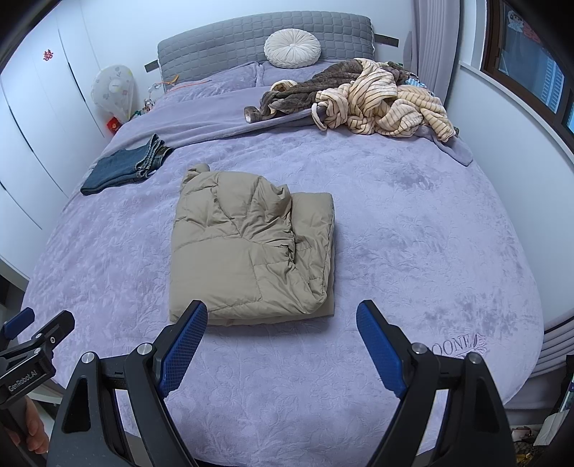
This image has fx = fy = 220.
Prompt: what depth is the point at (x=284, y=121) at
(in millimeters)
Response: ~689 millimeters.

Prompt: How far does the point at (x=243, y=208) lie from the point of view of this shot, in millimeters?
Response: ~376 millimeters.

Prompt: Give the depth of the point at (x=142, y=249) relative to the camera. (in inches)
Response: ~18.7 inches.

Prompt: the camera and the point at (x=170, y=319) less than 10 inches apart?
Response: No.

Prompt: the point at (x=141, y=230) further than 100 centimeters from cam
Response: No.

